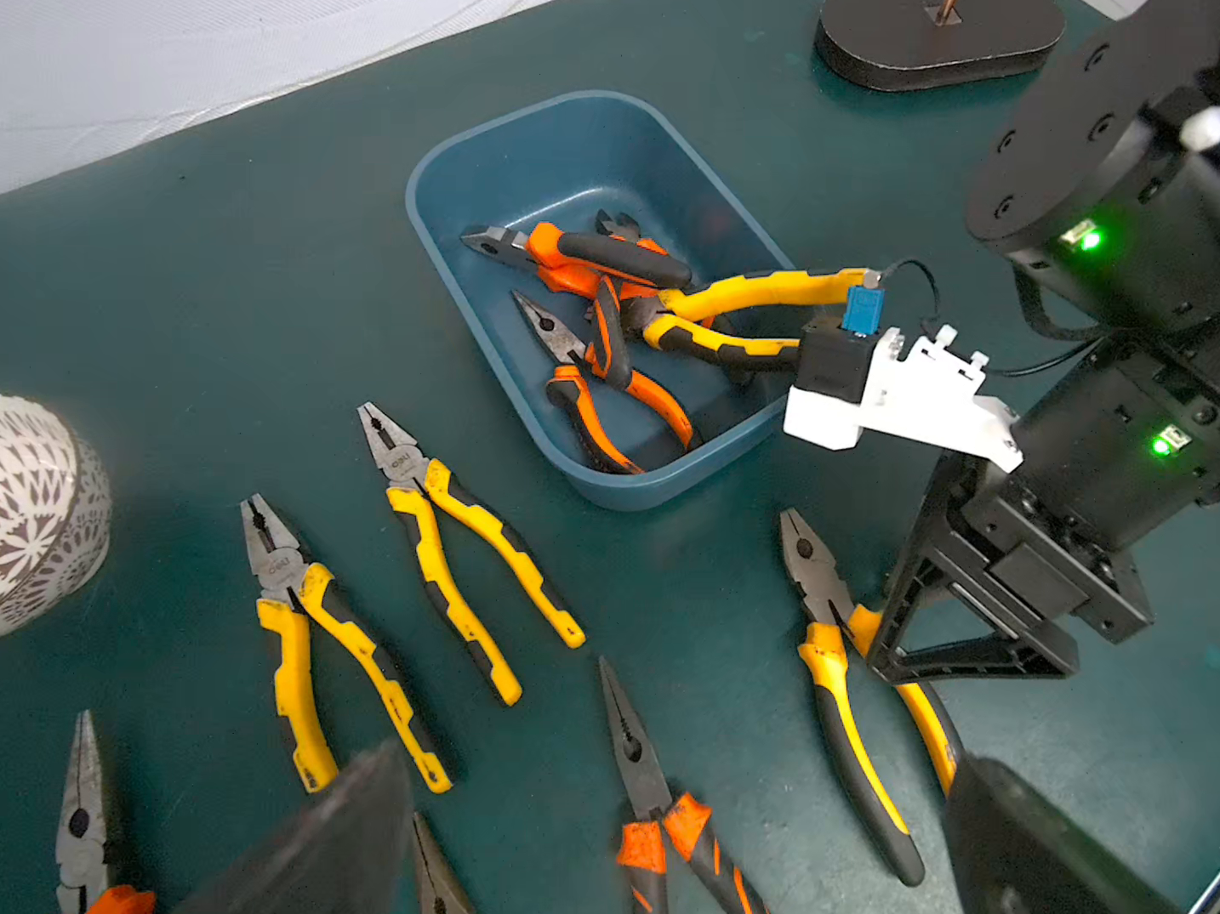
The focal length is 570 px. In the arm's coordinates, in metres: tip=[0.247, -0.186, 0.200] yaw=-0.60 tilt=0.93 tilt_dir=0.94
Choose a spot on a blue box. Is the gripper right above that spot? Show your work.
Blue box: at (584, 155)
Where the gripper would land: (665, 777)
Error right in the picture ≈ -0.056 m
Error up in the picture ≈ 0.355 m
Picture right, in the arm's axes = (cos(yaw), sin(yaw)) = (cos(-0.60), sin(-0.60)) = (0.825, -0.565)
Picture up, in the arm's axes = (-sin(yaw), cos(yaw)) = (0.565, 0.825)
Move = error right × picture right + error up × picture up = -0.056 × (0.825, -0.565) + 0.355 × (0.565, 0.825) = (0.154, 0.325) m
Target = tip + move = (0.247, -0.186) + (0.154, 0.325) = (0.401, 0.139) m
Distance to move = √(0.154² + 0.325²) = 0.360 m
Lined up (within 0.02 m)? 0.360 ≥ 0.02, so no
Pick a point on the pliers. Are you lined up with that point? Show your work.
Pliers: at (294, 580)
Where the gripper would land: (665, 777)
Error right in the picture ≈ -0.184 m
Error up in the picture ≈ 0.083 m
Picture right, in the arm's axes = (cos(yaw), sin(yaw)) = (cos(-0.60), sin(-0.60)) = (0.825, -0.565)
Picture up, in the arm's axes = (-sin(yaw), cos(yaw)) = (0.565, 0.825)
Move = error right × picture right + error up × picture up = -0.184 × (0.825, -0.565) + 0.083 × (0.565, 0.825) = (-0.105, 0.172) m
Target = tip + move = (0.247, -0.186) + (-0.105, 0.172) = (0.142, -0.014) m
Distance to move = √((-0.105)² + 0.172²) = 0.202 m
Lined up (within 0.02 m)? 0.202 ≥ 0.02, so no
